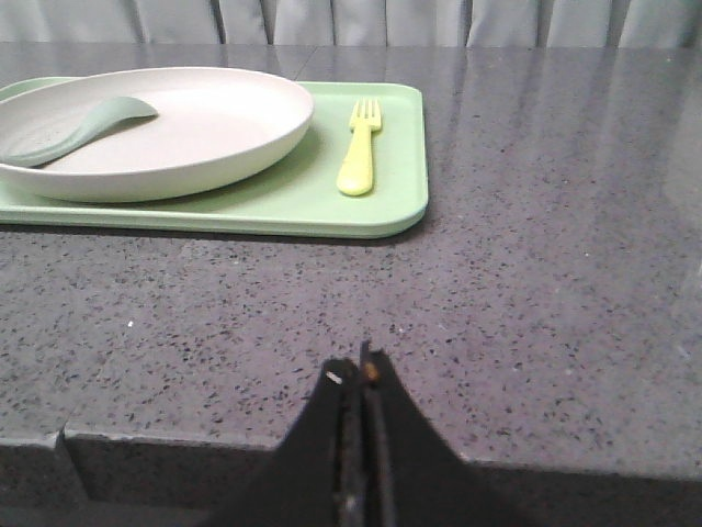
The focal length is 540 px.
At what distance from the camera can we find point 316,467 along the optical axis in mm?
74

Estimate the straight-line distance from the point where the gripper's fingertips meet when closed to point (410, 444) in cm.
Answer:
3.8

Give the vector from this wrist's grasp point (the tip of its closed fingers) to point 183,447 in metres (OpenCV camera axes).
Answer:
(-0.057, 0.033, 0.064)

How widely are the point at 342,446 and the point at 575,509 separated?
0.135 m

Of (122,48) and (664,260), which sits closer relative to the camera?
(664,260)

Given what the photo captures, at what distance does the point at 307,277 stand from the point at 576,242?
0.142 meters

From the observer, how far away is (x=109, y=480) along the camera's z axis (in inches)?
7.54

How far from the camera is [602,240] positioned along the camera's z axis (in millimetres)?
285

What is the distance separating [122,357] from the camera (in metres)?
0.215

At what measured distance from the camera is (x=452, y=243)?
286 mm

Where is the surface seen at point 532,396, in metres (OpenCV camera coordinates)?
(0.067, 0.052, 0.195)

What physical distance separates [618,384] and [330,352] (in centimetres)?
10.8

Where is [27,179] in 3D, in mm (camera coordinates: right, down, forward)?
(-169, -38, 289)

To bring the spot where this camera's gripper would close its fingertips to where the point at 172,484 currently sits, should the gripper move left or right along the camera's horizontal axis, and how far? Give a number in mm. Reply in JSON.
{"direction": "left", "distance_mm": 64}

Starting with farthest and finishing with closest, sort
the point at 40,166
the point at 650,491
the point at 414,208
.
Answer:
the point at 40,166 → the point at 414,208 → the point at 650,491

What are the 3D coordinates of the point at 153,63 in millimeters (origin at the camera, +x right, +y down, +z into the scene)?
(-229, -221, 642)

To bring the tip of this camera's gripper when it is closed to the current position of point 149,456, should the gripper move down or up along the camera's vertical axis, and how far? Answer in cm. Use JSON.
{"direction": "down", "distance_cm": 3.7}

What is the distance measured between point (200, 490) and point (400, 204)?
7.45 inches

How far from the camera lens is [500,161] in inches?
14.87

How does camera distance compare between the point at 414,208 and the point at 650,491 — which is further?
the point at 414,208

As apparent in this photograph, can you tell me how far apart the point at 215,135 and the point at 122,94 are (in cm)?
11.0

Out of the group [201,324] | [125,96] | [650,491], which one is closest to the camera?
[650,491]

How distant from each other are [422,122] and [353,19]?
357 millimetres

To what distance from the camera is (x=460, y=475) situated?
0.071 metres

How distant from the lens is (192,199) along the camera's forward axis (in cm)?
32.7

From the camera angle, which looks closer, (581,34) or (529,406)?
(529,406)

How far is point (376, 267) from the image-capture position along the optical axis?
0.267 metres
